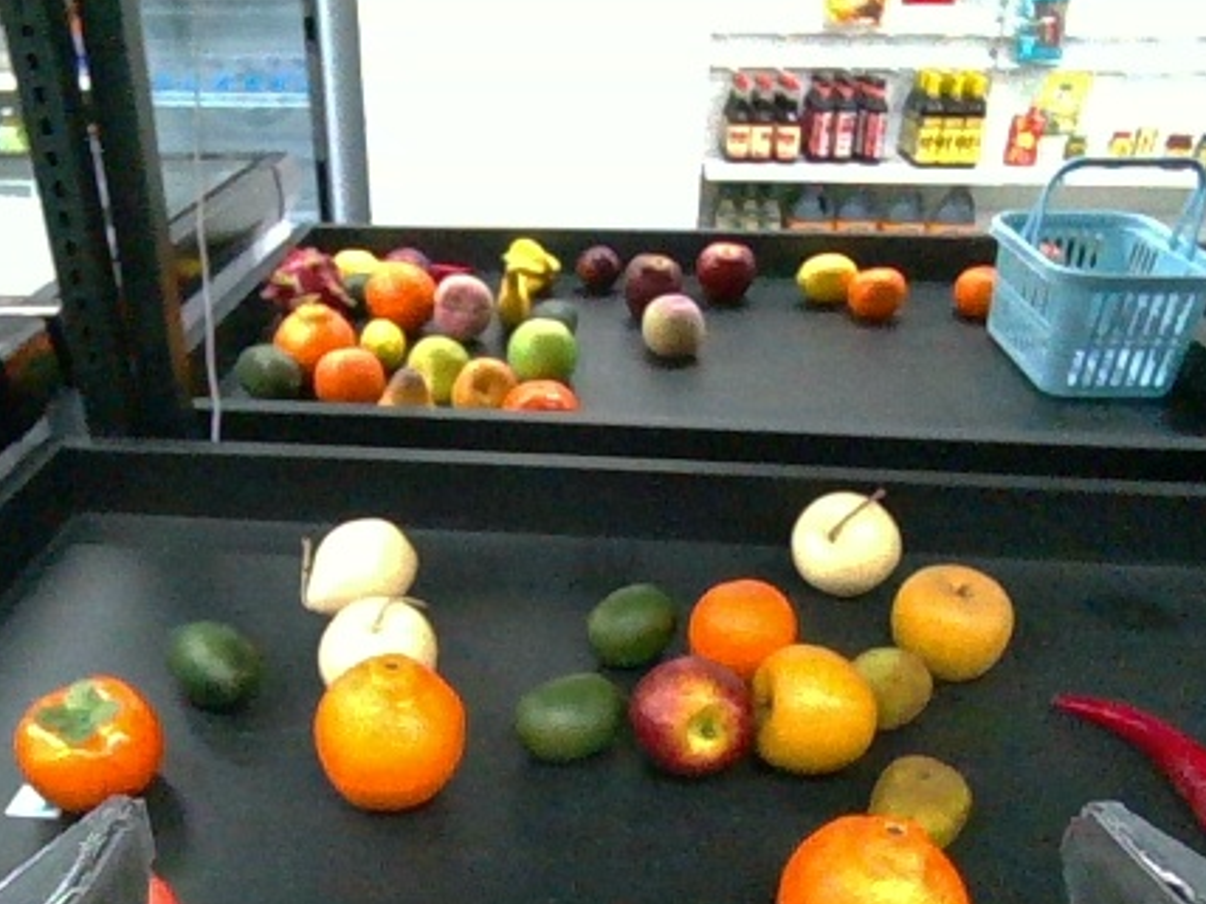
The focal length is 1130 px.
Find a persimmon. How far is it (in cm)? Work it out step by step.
Position in the image: (91, 742)
Endpoints: (21, 765), (155, 721)
Span in the image = √((155 − 21)² + (765 − 721)²) = 141 px
Actual span ≈ 8.5 cm
Depth = focal length × actual span ÷ span in the image = 1130 × 8.5 ÷ 141 = 68.1 cm
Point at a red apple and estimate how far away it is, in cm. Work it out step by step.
Position in the image: (694, 713)
Endpoints: (629, 716), (750, 716)
Span in the image = 750 − 629 = 121 px
Actual span ≈ 8.0 cm
Depth = focal length × actual span ÷ span in the image = 1130 × 8.0 ÷ 121 = 74.7 cm
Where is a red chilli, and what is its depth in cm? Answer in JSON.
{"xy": [1170, 761], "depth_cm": 75.0}
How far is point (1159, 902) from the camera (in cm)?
8.7
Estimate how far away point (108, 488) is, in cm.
110.4
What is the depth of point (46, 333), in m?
1.118
